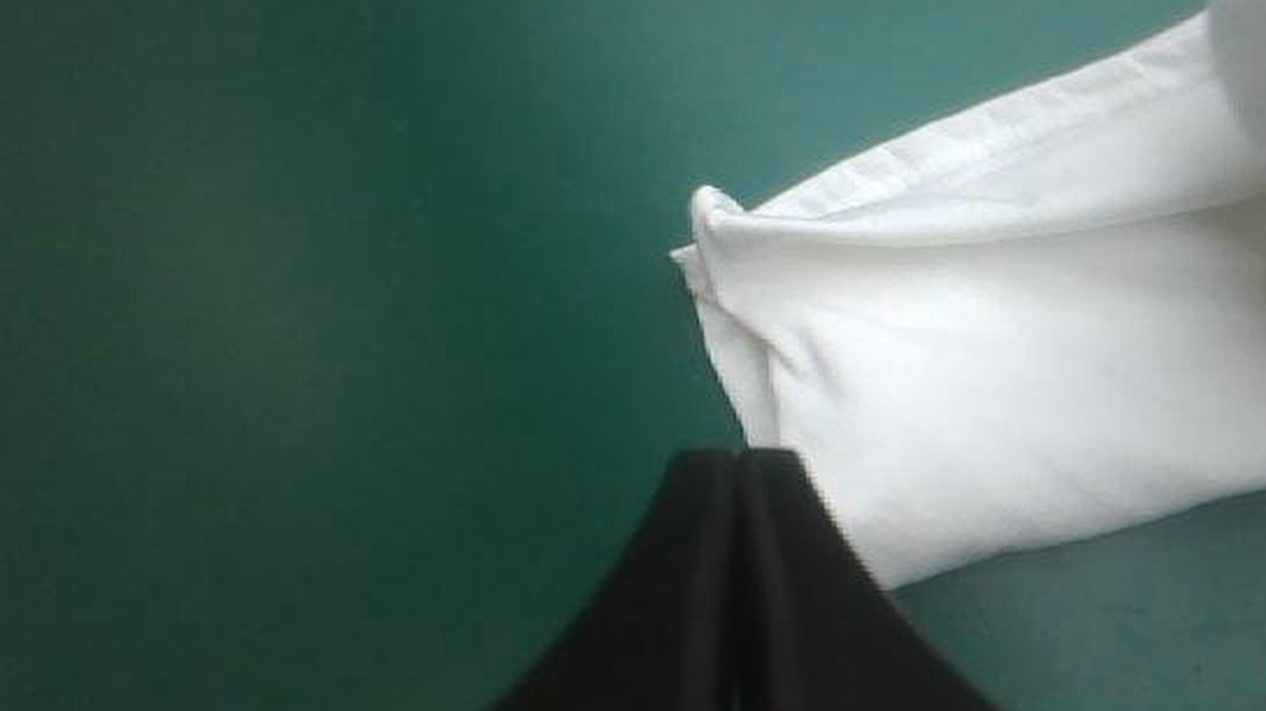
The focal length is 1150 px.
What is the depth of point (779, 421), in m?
0.376
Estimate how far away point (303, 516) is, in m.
0.405
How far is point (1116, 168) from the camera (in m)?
0.388
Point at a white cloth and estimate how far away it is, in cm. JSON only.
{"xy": [1051, 319], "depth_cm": 38.0}
